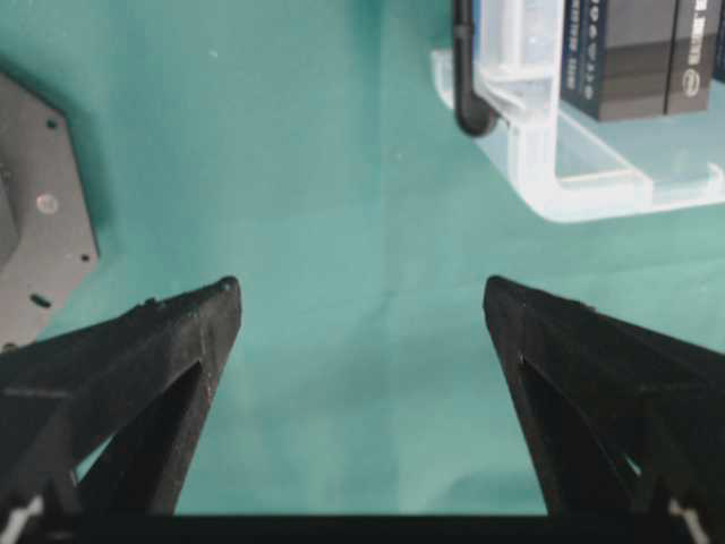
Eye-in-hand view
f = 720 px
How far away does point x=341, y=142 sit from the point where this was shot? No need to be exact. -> Depth: 427 millimetres.
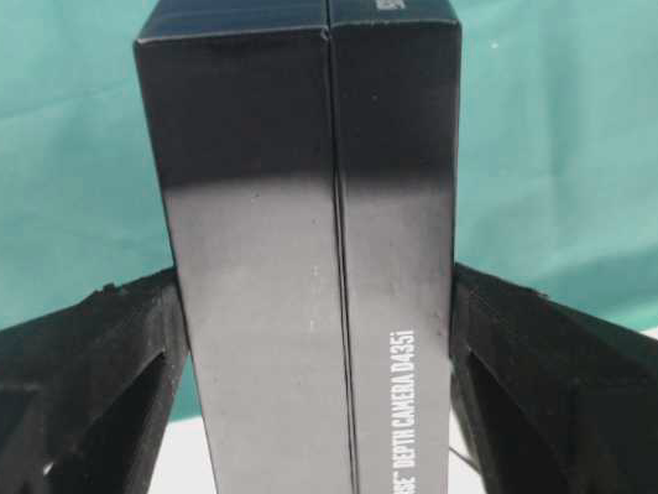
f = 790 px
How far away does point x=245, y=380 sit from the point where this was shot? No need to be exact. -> Depth: 158 millimetres.
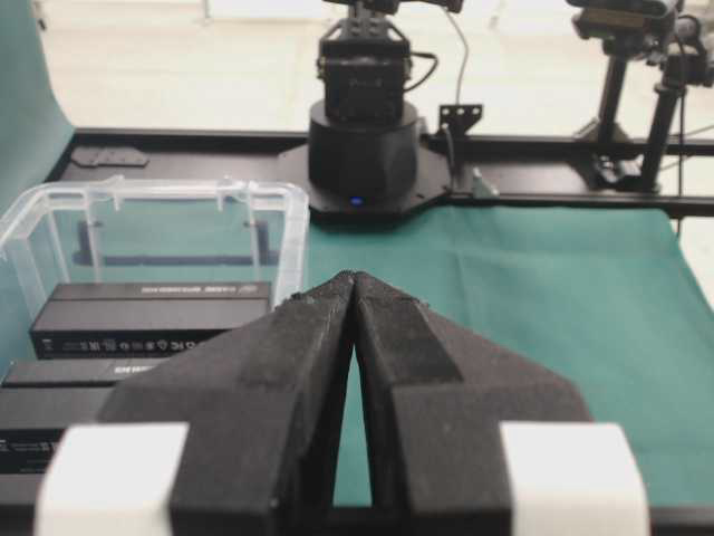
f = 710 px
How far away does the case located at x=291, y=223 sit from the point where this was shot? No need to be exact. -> Depth: 475 millimetres.
